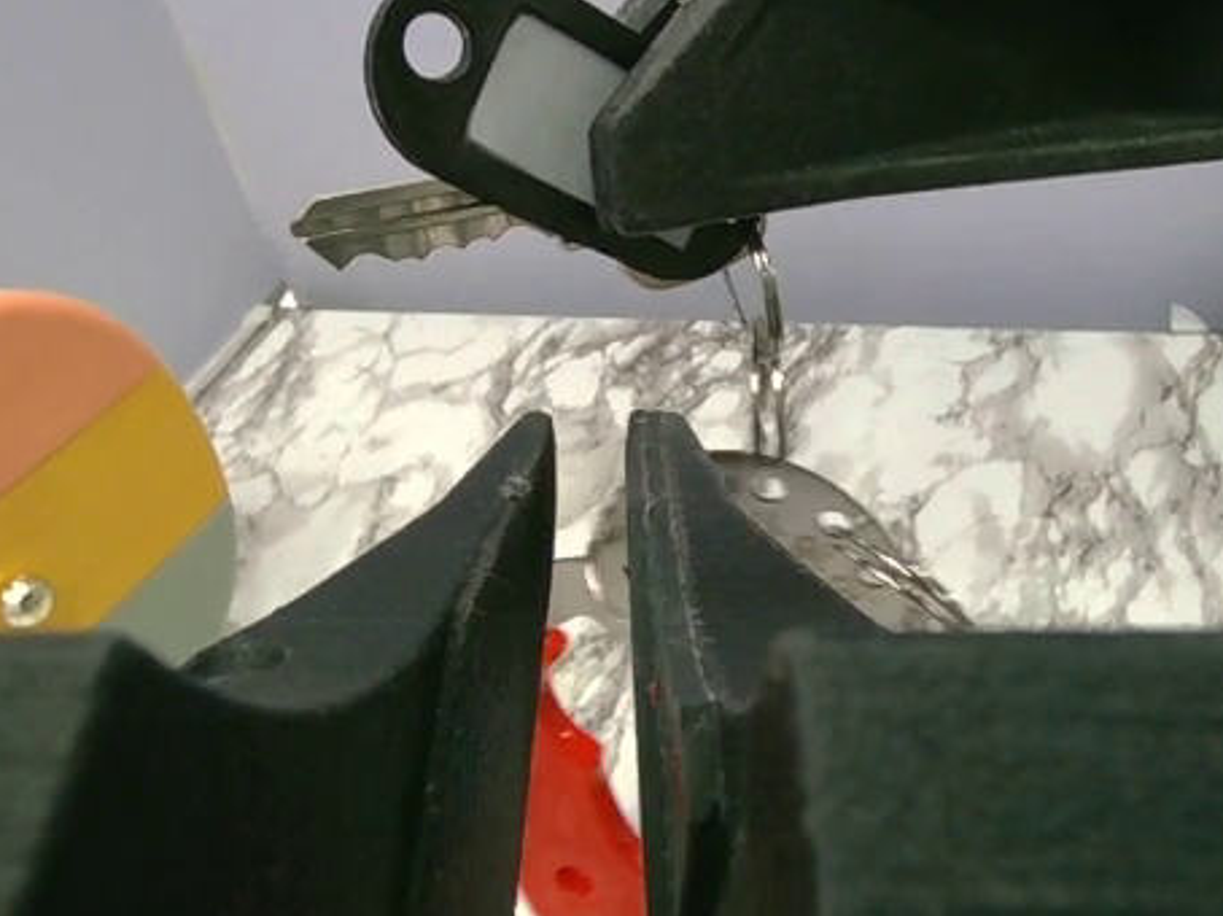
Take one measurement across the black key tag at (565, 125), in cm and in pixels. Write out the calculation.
Physical size ≈ 2.3 cm
Opposite edges: (520, 217), (617, 22)
Size in the image = √((617 - 520)² + (217 - 22)²) = 218 px
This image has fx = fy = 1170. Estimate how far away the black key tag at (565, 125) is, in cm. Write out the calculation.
Distance = focal length × physical size / size in the image = 1170 × 2.3 / 218 = 12.3 cm
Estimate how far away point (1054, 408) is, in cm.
64.5
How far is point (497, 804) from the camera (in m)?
0.09
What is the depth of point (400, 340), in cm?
83.6
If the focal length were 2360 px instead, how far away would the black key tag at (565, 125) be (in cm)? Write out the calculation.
Distance = focal length × physical size / size in the image = 2360 × 2.3 / 218 = 24.9 cm
